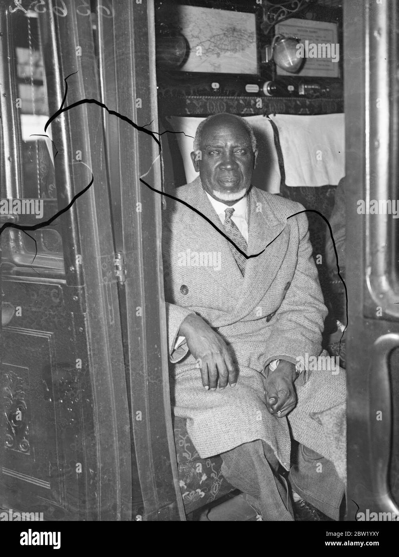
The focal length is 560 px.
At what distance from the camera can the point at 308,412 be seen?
5.33 feet

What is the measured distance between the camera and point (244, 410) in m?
1.57

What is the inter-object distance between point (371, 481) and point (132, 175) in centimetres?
105

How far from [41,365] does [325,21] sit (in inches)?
49.6

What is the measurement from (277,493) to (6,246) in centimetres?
105

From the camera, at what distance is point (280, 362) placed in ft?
5.39

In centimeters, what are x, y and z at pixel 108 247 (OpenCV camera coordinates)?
(-25, -8, 152)

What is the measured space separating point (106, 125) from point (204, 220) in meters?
0.37

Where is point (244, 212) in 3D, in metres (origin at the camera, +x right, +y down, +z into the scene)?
(0.13, -0.19, 1.60)

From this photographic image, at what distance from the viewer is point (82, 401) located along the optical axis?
1.56 m

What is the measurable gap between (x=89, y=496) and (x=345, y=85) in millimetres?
1313

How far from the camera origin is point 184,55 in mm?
1587

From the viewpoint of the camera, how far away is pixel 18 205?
5.15 feet

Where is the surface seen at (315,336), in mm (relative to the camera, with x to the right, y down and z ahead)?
(336, 168, 1631)

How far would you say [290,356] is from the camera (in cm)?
163

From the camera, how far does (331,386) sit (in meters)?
1.60

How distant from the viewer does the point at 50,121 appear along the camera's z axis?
1483mm

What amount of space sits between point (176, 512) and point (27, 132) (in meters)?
1.15
